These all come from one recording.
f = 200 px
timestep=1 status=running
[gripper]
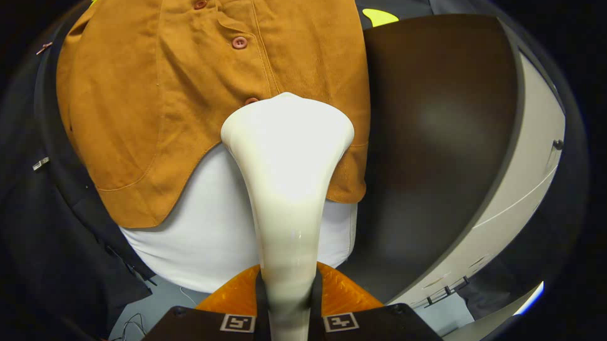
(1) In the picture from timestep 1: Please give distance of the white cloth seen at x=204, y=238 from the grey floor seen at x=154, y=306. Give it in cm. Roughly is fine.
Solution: The white cloth seen at x=204, y=238 and the grey floor seen at x=154, y=306 sit about 116 cm from each other.
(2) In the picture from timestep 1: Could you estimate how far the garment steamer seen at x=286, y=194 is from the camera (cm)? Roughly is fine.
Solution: In camera coordinates, the garment steamer seen at x=286, y=194 has a depth of 11 cm.
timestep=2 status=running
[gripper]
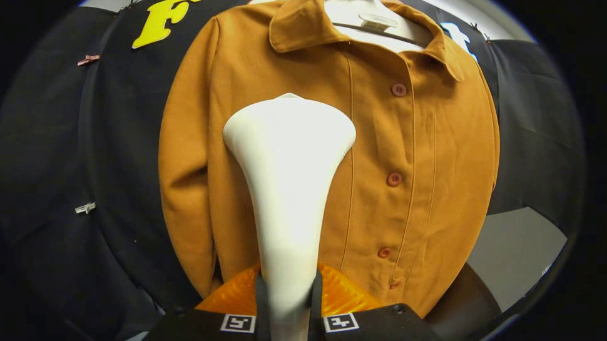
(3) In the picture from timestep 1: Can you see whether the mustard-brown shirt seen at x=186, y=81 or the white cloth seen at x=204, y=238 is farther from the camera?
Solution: Seen from the camera, of the mustard-brown shirt seen at x=186, y=81 and the white cloth seen at x=204, y=238 the further one is the white cloth.
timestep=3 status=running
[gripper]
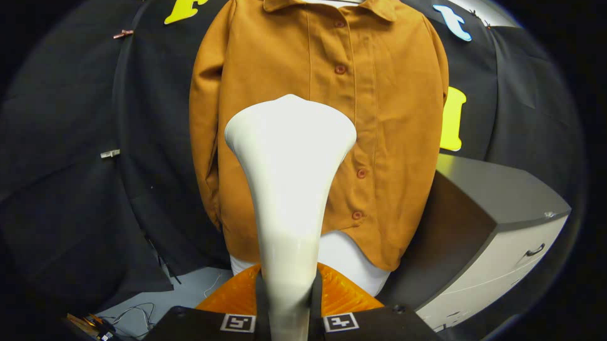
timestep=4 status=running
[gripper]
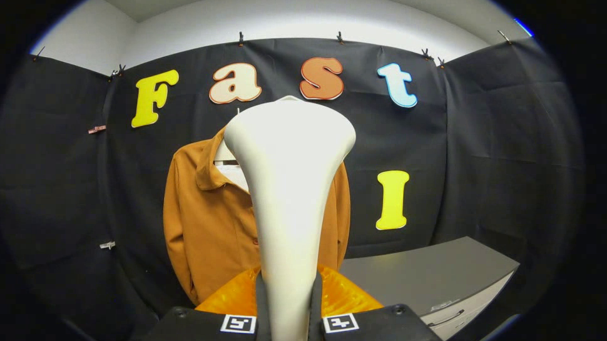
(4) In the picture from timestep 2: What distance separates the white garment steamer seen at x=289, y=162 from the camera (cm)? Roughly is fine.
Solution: The range from the camera to the white garment steamer seen at x=289, y=162 is 12 cm.
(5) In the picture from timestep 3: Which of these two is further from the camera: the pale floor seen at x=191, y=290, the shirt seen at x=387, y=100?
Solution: Seen from the camera, of the pale floor seen at x=191, y=290 and the shirt seen at x=387, y=100 the further one is the pale floor.
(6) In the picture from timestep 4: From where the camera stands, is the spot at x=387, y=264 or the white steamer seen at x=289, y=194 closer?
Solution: Checking the spot at x=387, y=264 against the white steamer seen at x=289, y=194, the one with less depth is the white steamer seen at x=289, y=194.
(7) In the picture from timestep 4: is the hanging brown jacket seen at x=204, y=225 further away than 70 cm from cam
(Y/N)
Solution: N
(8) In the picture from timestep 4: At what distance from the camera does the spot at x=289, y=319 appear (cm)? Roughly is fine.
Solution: Measured from the camera, the spot at x=289, y=319 is 9 cm away.
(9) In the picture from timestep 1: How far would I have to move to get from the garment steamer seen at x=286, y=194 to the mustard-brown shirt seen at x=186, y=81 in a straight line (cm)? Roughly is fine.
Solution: The distance from the garment steamer seen at x=286, y=194 to the mustard-brown shirt seen at x=186, y=81 is 15 cm.
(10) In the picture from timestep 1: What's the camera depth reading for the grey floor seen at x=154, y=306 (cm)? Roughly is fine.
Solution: The grey floor seen at x=154, y=306 sits 66 cm from the camera.
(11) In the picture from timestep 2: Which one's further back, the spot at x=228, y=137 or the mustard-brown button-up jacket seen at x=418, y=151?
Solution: Comparing the mustard-brown button-up jacket seen at x=418, y=151 and the spot at x=228, y=137, the more distant object is the mustard-brown button-up jacket seen at x=418, y=151.
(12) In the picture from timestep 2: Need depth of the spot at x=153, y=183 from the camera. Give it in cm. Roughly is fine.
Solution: The distance from the camera to the spot at x=153, y=183 is 53 cm.
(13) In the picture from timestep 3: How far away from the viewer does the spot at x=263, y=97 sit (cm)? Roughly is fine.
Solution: From the lens, the spot at x=263, y=97 is about 27 cm away.
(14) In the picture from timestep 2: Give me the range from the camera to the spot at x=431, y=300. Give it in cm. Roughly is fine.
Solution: The distance from the camera to the spot at x=431, y=300 is 21 cm.
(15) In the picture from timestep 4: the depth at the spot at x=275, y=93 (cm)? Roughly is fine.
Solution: From where the picture was taken, the spot at x=275, y=93 is about 83 cm away.
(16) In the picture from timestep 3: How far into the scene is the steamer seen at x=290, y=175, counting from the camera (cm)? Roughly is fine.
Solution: The photo places the steamer seen at x=290, y=175 at a depth of 12 cm.
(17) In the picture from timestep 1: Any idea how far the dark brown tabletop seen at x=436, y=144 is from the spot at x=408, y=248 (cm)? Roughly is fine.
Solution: The direct distance between the dark brown tabletop seen at x=436, y=144 and the spot at x=408, y=248 works out to 15 cm.
